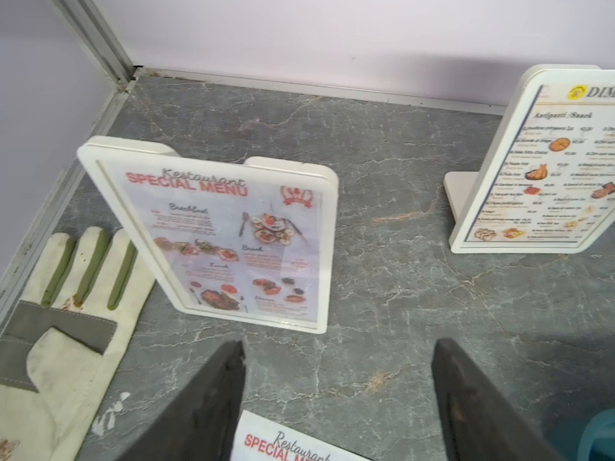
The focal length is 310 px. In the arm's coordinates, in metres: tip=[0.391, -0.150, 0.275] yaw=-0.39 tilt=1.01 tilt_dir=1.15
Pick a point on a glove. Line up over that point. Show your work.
Glove: pixel (47, 342)
Going straight down, the gripper lands at: (320, 375)
Gap right in the image: about -0.290 m
Gap up in the image: about 0.029 m
Image right, in the arm's axes = (cos(yaw), sin(yaw)) = (cos(-0.39), sin(-0.39)) = (0.925, -0.380)
Image up, in the arm's axes = (-sin(yaw), cos(yaw)) = (0.380, 0.925)
Move = gap right * image right + gap up * image up = -0.290 * (0.925, -0.380) + 0.029 * (0.380, 0.925) = (-0.257, 0.137) m
Target = tip + move = (0.391, -0.150) + (-0.257, 0.137) = (0.134, -0.013) m
Length of the move = sqrt((-0.257)^2 + 0.137^2) = 0.291 m
Already lined up (within 0.02 m)? 0.291 >= 0.02, so no
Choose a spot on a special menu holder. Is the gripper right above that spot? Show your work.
Special menu holder: pixel (217, 237)
Going straight down, the gripper lands at: (320, 375)
Gap right in the image: about -0.083 m
Gap up in the image: about 0.085 m
Image right, in the arm's axes = (cos(yaw), sin(yaw)) = (cos(-0.39), sin(-0.39)) = (0.925, -0.380)
Image up, in the arm's axes = (-sin(yaw), cos(yaw)) = (0.380, 0.925)
Move = gap right * image right + gap up * image up = -0.083 * (0.925, -0.380) + 0.085 * (0.380, 0.925) = (-0.044, 0.110) m
Target = tip + move = (0.391, -0.150) + (-0.044, 0.110) = (0.347, -0.040) m
Length of the move = sqrt((-0.044)^2 + 0.110^2) = 0.118 m
Lined up (within 0.02 m)? 0.118 >= 0.02, so no
